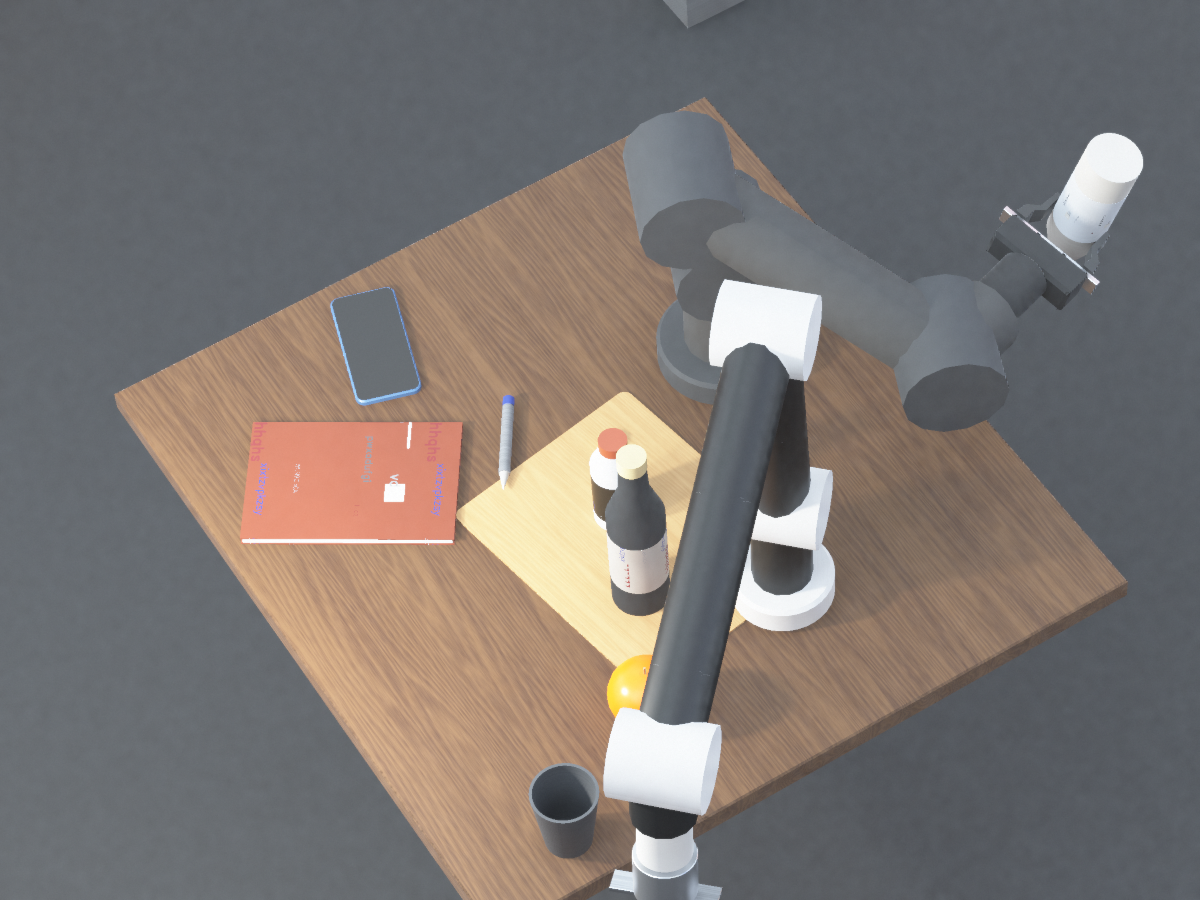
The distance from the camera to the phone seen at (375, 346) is 4.34 m.
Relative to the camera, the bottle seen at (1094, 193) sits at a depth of 4.14 m.
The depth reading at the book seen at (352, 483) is 4.23 m.
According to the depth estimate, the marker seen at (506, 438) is 4.25 m from the camera.
